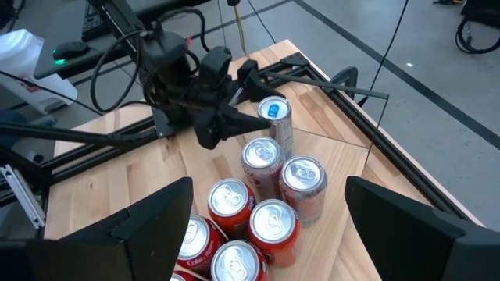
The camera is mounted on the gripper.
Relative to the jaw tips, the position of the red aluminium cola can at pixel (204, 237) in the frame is lower.
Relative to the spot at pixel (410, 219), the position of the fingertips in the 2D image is higher.
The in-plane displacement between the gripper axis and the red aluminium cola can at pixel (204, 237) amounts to 3 in to the left and 6 in down.
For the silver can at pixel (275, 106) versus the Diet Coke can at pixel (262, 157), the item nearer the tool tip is the Diet Coke can.
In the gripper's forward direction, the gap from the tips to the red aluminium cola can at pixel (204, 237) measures 6 in.
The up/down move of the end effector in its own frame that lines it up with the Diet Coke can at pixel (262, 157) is 4 in down.
